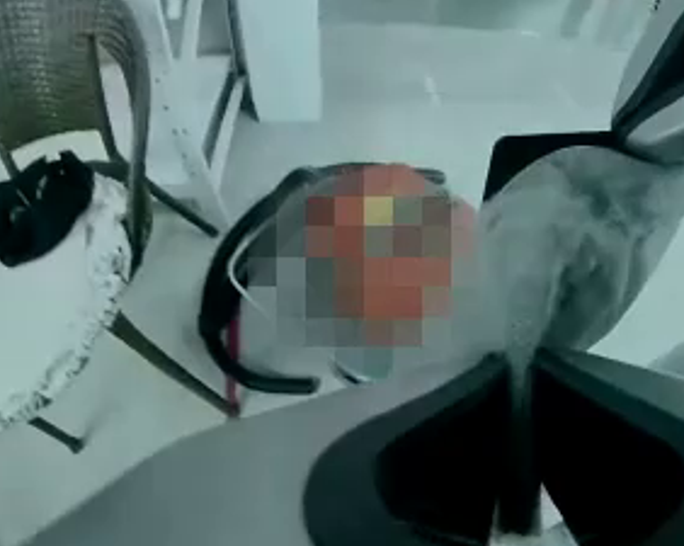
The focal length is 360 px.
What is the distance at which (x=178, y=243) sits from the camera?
1045 millimetres

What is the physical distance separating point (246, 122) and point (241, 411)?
0.940m

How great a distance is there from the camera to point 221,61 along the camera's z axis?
3.932ft

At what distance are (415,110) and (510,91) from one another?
0.445 meters

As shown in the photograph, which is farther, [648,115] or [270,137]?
[270,137]

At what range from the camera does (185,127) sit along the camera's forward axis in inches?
30.62

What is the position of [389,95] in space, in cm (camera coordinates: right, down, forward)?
(15.1, -69.3, 136.2)

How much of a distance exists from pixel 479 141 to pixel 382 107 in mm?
398

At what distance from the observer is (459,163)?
1152mm

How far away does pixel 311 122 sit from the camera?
1.297 meters

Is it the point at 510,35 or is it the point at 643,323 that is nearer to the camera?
the point at 643,323

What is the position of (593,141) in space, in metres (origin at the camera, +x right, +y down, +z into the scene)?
(0.113, -0.059, 0.134)

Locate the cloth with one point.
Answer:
[561,253]

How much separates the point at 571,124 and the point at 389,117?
0.792 metres

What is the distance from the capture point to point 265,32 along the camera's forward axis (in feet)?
3.383

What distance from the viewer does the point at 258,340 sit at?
899 mm

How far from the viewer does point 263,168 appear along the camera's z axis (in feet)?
3.906
